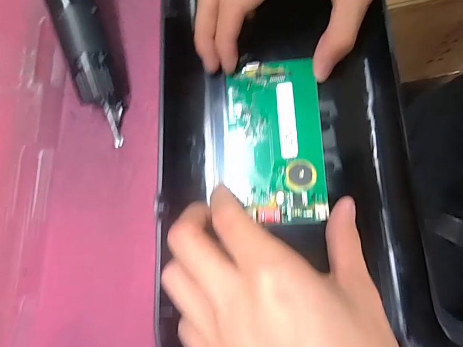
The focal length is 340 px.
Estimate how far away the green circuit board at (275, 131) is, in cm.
22.1
